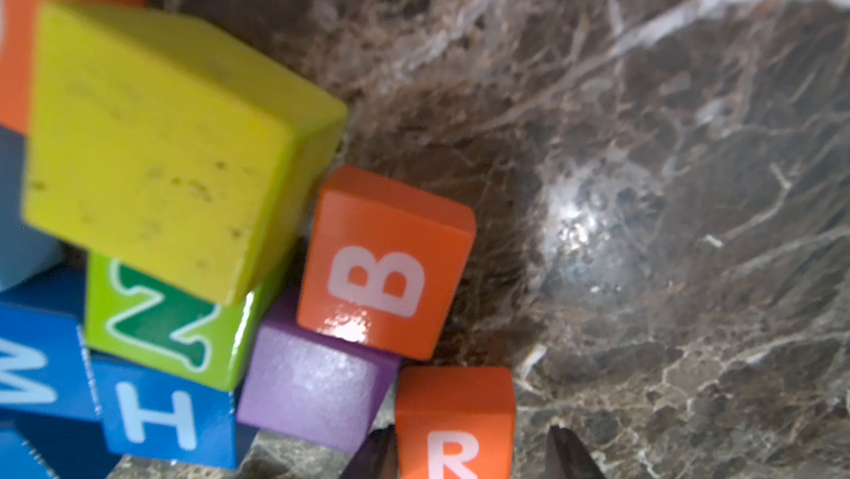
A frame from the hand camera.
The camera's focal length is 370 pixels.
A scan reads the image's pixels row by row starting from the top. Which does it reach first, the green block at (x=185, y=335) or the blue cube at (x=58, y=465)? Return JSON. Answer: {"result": "the green block"}
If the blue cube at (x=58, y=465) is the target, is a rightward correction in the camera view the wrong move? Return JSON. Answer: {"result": "yes"}
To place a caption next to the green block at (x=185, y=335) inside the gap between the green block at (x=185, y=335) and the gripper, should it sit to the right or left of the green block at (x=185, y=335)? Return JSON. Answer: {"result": "right"}
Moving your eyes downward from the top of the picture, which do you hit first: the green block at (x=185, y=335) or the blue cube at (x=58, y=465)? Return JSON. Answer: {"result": "the green block"}
